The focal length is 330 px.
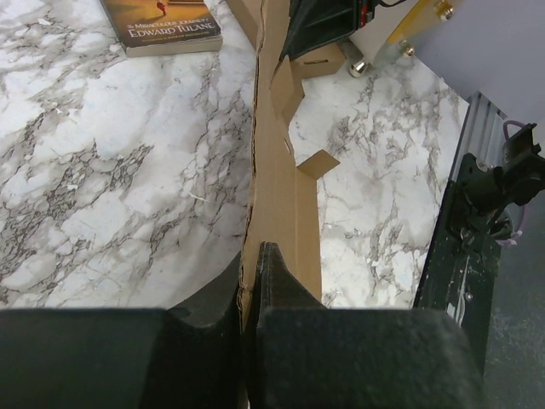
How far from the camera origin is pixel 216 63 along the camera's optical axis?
0.453 meters

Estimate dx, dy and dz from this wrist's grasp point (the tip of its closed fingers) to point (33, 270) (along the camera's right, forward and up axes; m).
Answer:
(-0.197, 0.129, -0.033)

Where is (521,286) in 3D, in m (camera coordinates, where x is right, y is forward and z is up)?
(0.406, 0.545, -0.128)

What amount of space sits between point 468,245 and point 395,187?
149 mm

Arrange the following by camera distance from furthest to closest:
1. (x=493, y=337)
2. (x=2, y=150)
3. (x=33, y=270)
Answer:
1. (x=493, y=337)
2. (x=2, y=150)
3. (x=33, y=270)

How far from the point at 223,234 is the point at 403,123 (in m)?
0.398

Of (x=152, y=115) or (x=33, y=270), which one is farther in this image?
(x=152, y=115)

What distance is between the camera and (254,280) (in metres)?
0.099

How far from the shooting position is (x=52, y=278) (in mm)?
282

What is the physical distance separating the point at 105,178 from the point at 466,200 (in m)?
0.537

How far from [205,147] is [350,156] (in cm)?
21.7

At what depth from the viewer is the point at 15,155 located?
1.004ft

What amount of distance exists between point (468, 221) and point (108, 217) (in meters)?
0.521

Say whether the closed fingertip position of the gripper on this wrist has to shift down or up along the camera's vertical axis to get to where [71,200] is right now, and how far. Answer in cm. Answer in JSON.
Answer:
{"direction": "up", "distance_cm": 2.6}

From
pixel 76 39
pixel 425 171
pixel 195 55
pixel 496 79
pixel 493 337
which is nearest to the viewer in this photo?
pixel 76 39

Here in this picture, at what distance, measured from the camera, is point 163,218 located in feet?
1.122

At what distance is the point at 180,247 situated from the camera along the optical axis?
33.8cm

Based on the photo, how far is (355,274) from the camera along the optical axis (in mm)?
417

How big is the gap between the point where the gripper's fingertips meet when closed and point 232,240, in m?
0.220

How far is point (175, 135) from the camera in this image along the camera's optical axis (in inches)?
15.13

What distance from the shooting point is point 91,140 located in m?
0.341

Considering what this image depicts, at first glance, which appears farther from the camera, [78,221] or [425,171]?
[425,171]

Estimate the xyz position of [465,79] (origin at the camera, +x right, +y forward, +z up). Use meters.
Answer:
(0.420, 0.731, 0.286)

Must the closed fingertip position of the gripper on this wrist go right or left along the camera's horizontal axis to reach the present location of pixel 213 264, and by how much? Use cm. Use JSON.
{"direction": "left", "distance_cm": 5.7}

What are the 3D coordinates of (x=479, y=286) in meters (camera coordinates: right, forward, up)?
(0.310, 0.502, -0.118)

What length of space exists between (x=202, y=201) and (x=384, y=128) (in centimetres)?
34.6

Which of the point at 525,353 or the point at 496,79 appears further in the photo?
the point at 496,79
